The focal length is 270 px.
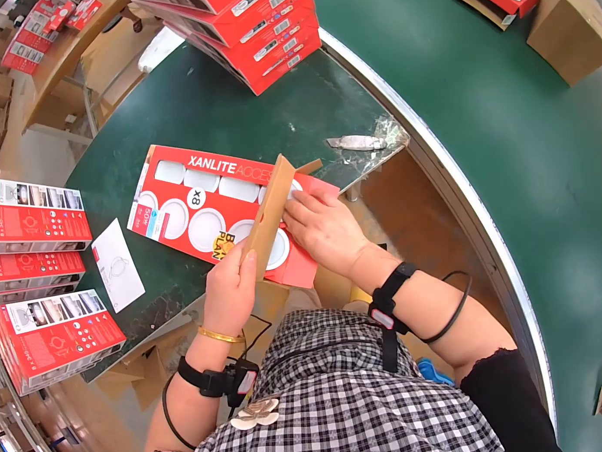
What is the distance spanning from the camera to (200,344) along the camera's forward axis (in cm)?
28.4

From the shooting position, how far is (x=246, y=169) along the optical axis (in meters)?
0.423

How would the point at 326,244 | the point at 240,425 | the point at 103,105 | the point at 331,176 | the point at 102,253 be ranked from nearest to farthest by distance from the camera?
the point at 240,425
the point at 326,244
the point at 331,176
the point at 102,253
the point at 103,105

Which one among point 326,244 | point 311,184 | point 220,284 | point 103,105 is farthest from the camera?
point 103,105

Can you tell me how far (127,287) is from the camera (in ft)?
1.744

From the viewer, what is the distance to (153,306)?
1.692 feet

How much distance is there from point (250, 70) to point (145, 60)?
2.819 feet

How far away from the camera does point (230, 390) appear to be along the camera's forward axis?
0.294 metres

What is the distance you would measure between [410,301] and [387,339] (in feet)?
0.291

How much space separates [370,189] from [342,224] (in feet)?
2.983

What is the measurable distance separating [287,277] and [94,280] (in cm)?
57.0

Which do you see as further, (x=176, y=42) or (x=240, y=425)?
(x=176, y=42)

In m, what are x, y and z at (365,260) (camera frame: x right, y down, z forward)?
(0.084, 0.044, 0.339)

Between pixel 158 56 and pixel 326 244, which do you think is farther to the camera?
pixel 158 56

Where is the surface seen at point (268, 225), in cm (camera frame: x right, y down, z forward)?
(-4.6, 0.0, 36.7)

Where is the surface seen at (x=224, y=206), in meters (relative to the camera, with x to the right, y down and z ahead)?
(-0.127, -0.034, 0.432)

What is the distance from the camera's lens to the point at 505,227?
44.3cm

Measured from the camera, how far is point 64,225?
48.7 cm

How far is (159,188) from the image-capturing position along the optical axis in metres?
0.457

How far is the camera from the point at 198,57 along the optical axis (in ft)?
1.755

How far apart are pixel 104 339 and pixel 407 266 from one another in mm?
670

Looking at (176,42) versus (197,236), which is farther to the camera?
(176,42)

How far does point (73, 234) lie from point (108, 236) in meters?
0.109
